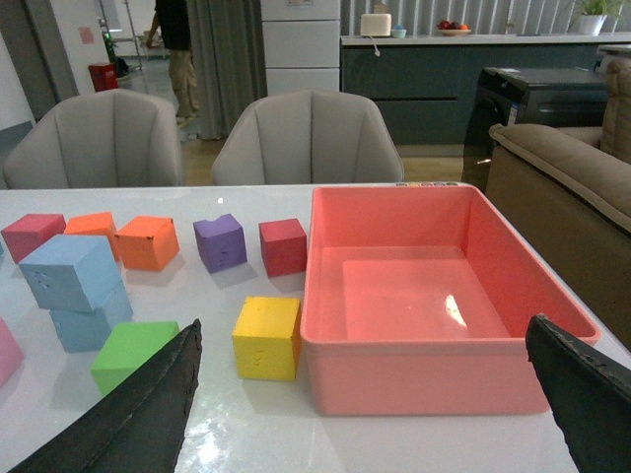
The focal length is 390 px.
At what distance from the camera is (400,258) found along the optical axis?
0.60 m

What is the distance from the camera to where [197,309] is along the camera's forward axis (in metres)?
0.52

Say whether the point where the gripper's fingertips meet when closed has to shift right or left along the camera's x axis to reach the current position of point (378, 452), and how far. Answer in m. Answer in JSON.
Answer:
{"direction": "right", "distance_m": 0.046}

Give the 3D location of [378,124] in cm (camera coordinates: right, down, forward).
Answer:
(15.7, -29.7, 99.9)

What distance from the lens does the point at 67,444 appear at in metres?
0.06

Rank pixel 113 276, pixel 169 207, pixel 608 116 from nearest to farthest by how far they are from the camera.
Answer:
pixel 113 276 → pixel 169 207 → pixel 608 116

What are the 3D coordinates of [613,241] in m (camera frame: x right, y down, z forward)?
(0.775, 0.002, 1.015)

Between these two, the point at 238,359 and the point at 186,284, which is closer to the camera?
the point at 238,359

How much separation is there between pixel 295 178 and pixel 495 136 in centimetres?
101.6

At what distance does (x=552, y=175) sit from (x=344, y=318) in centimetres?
111.8

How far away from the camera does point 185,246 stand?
0.66 m

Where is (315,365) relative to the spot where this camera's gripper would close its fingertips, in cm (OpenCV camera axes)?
(-0.9, 8.3, 23.5)

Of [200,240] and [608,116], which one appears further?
[608,116]

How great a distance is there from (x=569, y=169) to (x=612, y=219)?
0.835ft

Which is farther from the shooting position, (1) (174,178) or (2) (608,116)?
(2) (608,116)

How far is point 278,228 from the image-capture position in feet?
1.88

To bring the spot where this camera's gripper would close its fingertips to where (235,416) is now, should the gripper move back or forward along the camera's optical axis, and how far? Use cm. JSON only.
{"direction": "forward", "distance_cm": 27.6}

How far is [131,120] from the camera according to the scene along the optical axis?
101.8cm

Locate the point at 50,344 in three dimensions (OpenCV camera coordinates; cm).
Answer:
(-31.6, 12.3, 46.2)

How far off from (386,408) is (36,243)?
562 mm

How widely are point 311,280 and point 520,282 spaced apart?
0.24 meters

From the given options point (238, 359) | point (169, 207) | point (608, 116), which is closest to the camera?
point (238, 359)

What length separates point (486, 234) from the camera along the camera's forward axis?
0.54m

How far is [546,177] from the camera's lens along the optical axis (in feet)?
4.31

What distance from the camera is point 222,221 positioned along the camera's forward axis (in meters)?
0.59

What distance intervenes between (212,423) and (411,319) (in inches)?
10.14

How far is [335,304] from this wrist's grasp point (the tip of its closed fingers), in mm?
421
